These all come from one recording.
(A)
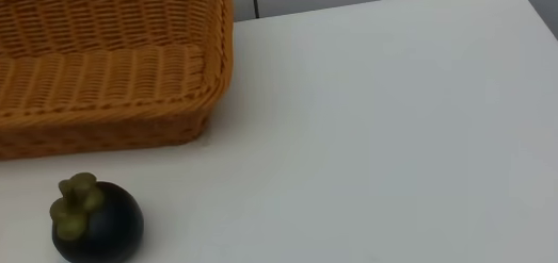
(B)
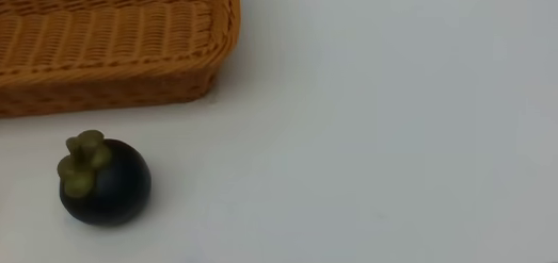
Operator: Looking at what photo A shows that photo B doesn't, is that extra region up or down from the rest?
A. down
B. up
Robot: B.
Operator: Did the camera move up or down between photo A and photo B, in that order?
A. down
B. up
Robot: A.
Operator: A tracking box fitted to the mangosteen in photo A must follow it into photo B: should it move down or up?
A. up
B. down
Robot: A.
